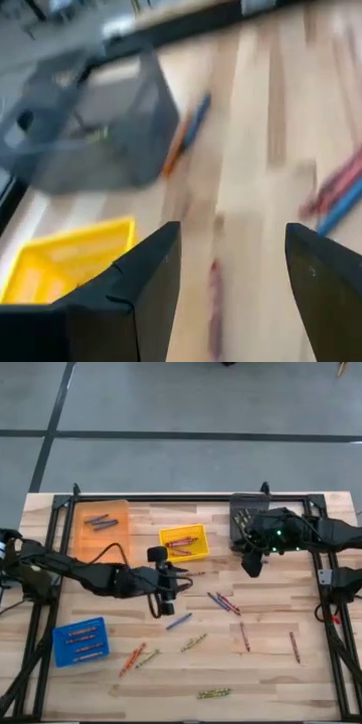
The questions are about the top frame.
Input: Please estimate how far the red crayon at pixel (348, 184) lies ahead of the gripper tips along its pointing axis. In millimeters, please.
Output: 146 millimeters
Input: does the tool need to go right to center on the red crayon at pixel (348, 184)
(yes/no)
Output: yes
